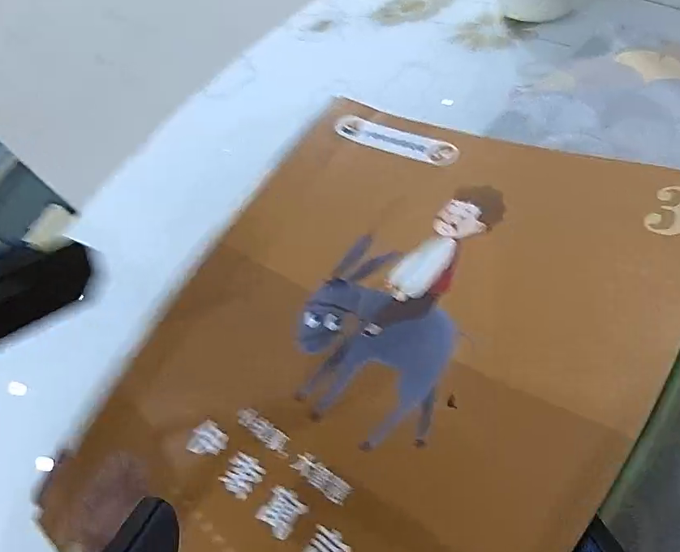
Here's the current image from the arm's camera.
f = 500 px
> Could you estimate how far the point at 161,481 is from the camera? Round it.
Its depth is about 0.14 metres.
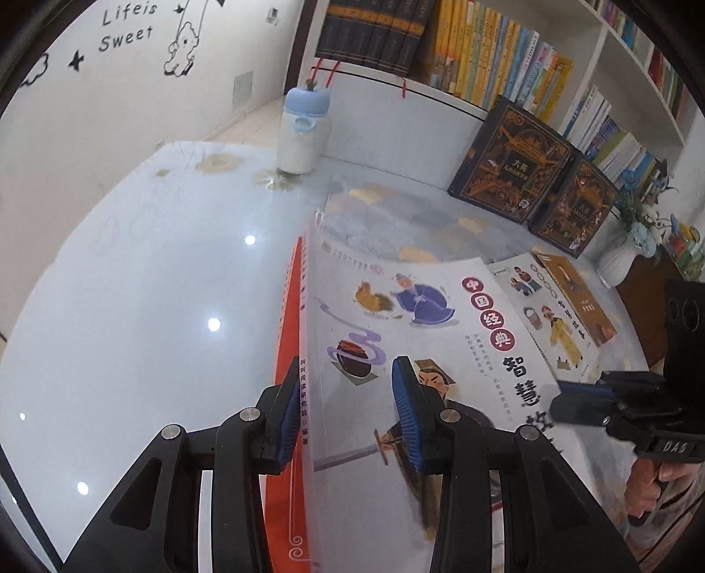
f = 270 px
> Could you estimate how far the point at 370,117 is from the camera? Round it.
Its depth is about 0.40 metres.
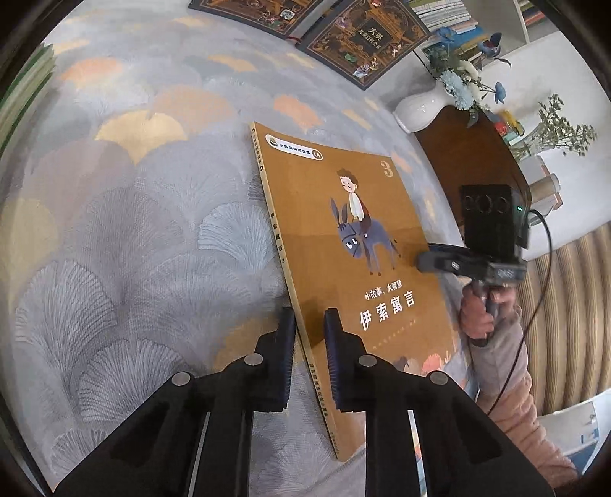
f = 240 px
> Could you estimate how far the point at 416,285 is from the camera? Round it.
Its depth is about 0.18 metres.
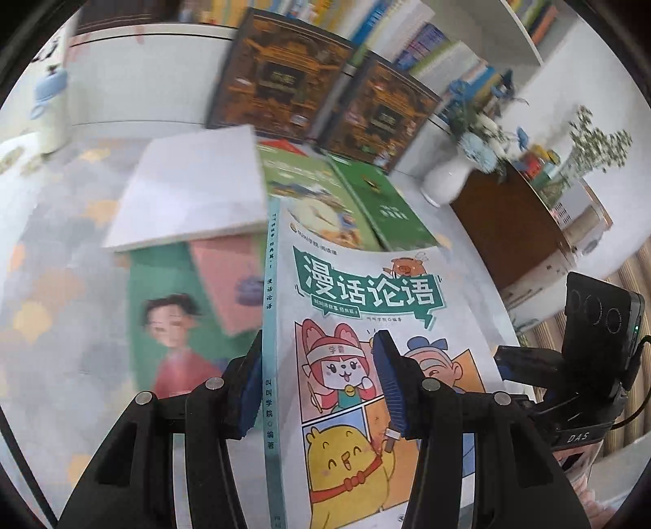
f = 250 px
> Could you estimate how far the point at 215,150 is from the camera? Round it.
Its depth is about 0.28 metres.
